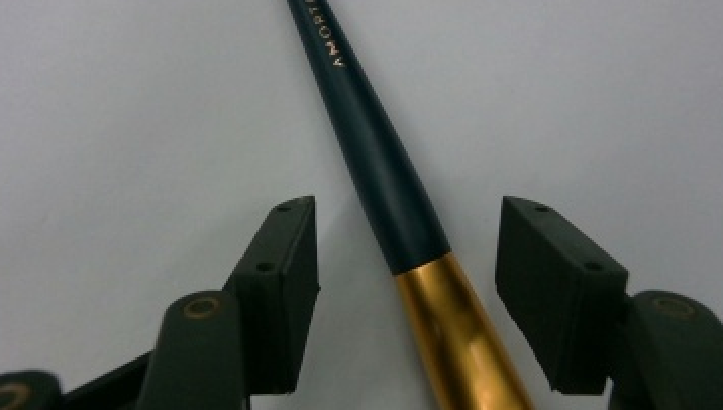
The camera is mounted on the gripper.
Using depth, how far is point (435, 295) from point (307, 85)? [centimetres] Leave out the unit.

6.9

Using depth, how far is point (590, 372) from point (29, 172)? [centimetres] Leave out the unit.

14.9

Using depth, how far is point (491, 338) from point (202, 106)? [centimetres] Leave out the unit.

10.0

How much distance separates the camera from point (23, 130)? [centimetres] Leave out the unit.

12.8

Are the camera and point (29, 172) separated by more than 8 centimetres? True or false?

true

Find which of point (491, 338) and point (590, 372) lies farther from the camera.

point (491, 338)

